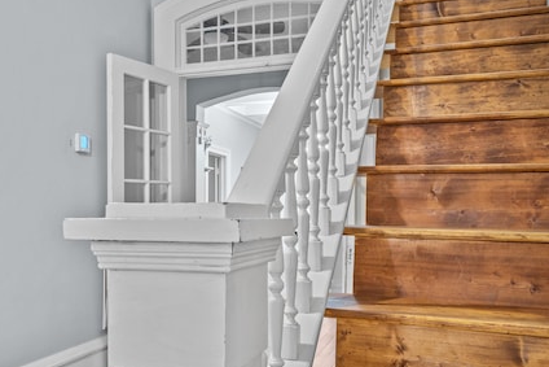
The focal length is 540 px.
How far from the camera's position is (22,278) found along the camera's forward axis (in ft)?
8.49

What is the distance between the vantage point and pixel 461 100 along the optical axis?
2011mm

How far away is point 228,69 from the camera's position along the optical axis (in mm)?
3714

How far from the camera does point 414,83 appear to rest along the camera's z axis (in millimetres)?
2073

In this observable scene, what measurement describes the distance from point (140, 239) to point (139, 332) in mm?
125

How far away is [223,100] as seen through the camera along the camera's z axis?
522 centimetres

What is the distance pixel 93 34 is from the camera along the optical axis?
3187 mm

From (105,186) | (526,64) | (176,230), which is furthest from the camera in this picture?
(105,186)

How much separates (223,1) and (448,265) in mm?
2862

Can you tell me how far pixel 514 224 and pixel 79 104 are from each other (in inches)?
94.5

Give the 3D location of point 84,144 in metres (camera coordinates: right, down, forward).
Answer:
(-1.08, -0.22, 3.05)

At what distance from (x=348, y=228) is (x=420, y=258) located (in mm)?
202

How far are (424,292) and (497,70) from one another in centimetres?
117

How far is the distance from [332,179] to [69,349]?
81.6 inches

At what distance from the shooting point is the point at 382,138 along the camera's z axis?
6.16ft

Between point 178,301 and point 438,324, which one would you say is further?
point 438,324

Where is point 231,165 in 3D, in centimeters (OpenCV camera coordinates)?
(-62, -25, 772)

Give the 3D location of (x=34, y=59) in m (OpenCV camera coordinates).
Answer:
(-1.21, -0.63, 2.73)

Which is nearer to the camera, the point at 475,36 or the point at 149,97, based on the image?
the point at 475,36

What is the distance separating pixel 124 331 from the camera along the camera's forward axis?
682mm

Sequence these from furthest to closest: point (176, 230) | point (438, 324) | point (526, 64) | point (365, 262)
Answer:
point (526, 64), point (365, 262), point (438, 324), point (176, 230)

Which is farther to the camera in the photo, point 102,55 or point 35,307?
point 102,55

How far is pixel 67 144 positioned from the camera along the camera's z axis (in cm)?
295
